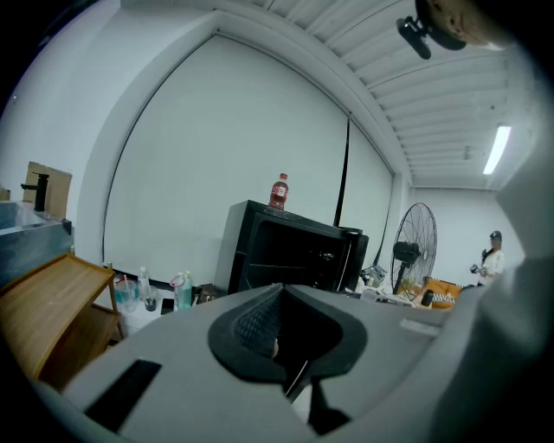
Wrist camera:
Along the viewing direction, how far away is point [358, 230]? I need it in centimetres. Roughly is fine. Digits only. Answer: 40
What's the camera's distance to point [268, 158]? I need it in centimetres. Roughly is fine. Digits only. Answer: 84
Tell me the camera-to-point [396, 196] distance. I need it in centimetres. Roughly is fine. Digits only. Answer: 214
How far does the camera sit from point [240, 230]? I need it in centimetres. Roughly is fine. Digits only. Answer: 26
